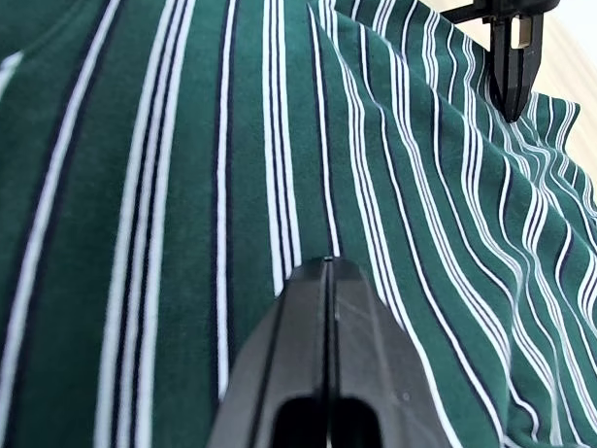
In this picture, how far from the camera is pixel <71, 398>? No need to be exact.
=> 84 mm
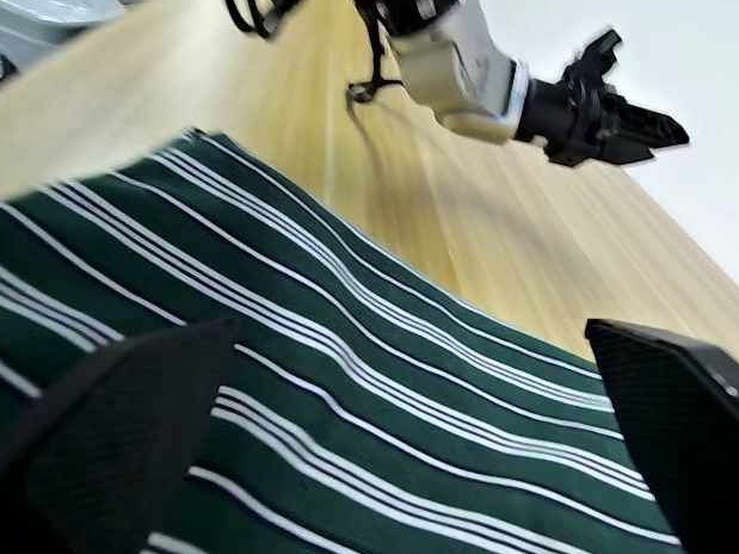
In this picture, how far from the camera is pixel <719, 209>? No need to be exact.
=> 583 mm
